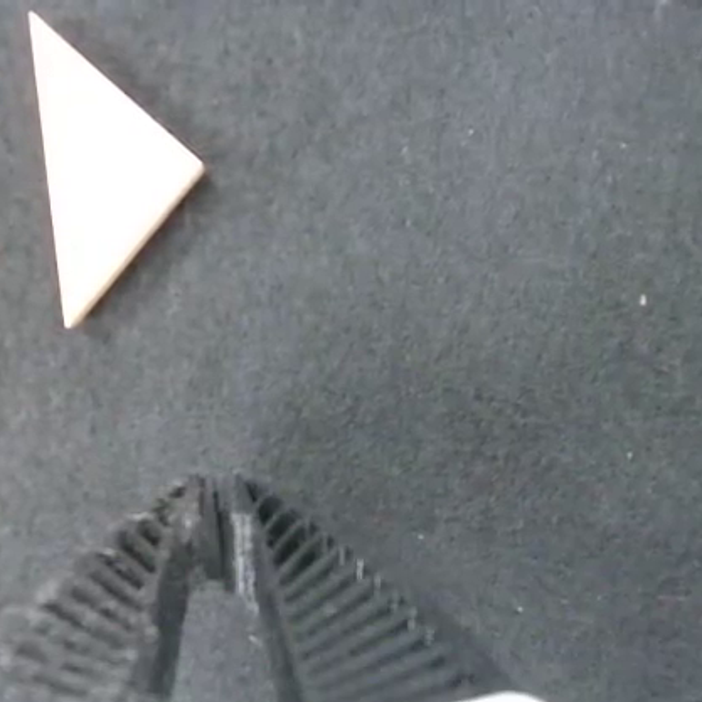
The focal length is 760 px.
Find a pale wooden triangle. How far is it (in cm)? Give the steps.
Pixel: (103, 169)
Endpoints: (46, 170), (194, 153)
Span in pixels = √((194 − 46)² + (170 − 153)²) = 149 px
True span ≈ 2.3 cm
Distance from the camera = focal length × true span ÷ span in pixels = 760 × 2.3 ÷ 149 = 11.7 cm
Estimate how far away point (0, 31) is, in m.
0.12
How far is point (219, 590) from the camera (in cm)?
13.6
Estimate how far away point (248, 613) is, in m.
0.14
